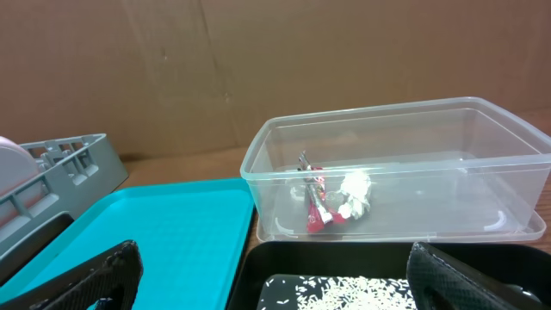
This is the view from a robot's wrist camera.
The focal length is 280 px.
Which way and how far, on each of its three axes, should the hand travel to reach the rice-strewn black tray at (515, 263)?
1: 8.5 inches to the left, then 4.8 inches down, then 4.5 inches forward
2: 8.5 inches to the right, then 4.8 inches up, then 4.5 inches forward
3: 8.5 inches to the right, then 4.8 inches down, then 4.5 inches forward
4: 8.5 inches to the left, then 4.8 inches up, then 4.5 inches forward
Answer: 3
